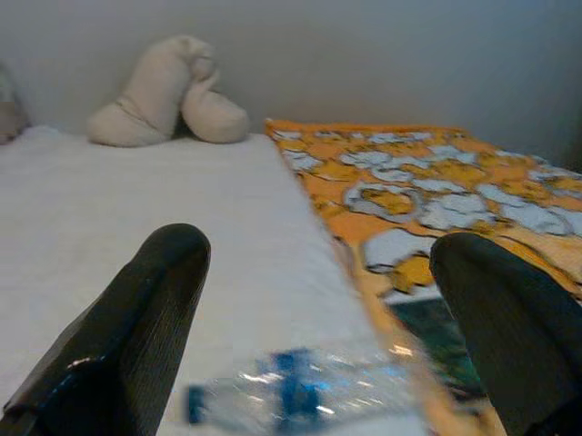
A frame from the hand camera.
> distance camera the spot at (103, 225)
Its depth is about 60.2 cm.
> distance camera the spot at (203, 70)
Its depth is about 102.2 cm.
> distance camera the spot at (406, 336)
Its depth is about 38.3 cm.
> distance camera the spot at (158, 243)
Its depth is about 8.9 cm.
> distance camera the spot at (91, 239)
Its depth is about 56.1 cm.
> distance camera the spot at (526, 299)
Its depth is about 6.9 cm.
